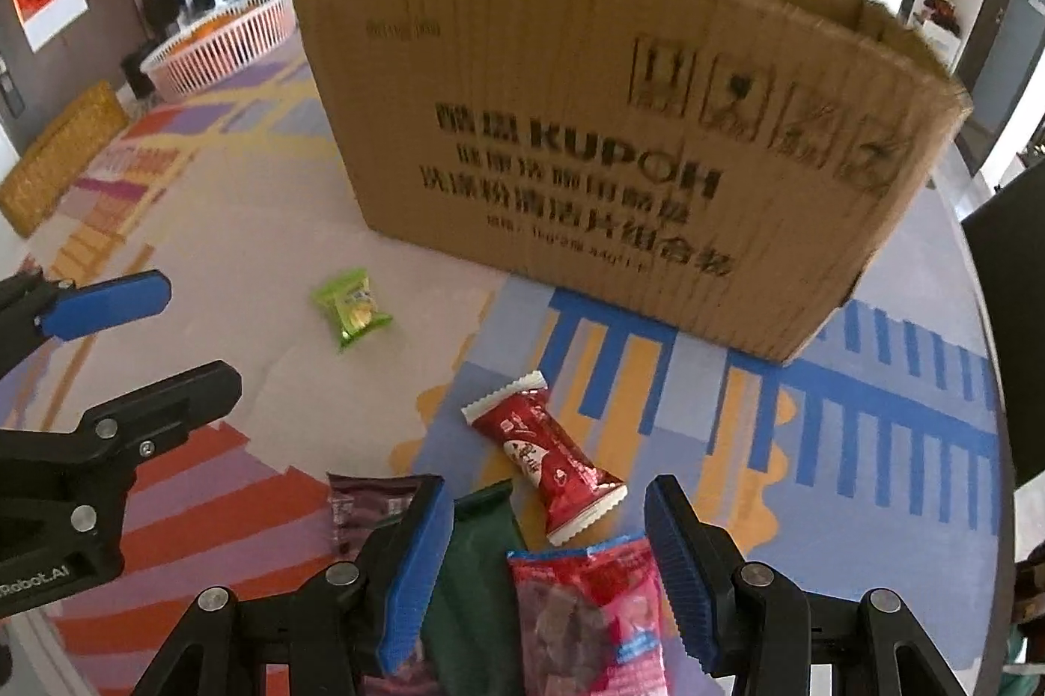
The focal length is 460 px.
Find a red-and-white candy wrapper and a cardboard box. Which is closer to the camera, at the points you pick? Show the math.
Red-and-white candy wrapper: at (577, 492), depth ≈ 15.7 cm
Cardboard box: at (693, 134), depth ≈ 11.7 cm
Comparison: 11.7 < 15.7
Closer to the camera: cardboard box
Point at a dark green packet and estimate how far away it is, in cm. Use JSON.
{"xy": [468, 631], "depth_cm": 13.4}
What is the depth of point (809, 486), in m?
0.169
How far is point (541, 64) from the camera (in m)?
0.115
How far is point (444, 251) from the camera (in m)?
0.230
